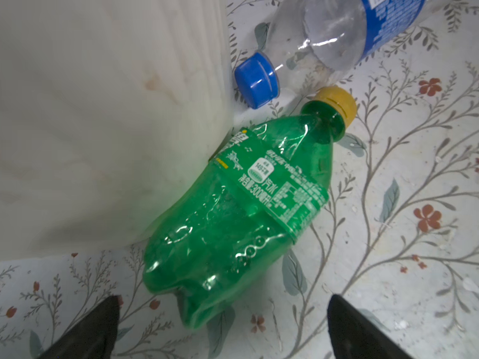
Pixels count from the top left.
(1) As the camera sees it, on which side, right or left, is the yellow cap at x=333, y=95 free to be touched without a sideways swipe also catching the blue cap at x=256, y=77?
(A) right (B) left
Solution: A
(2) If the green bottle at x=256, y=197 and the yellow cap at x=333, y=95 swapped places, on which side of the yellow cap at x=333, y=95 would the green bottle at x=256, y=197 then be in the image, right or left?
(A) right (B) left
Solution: A
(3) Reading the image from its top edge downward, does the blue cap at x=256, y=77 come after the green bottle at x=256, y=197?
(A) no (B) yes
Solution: A
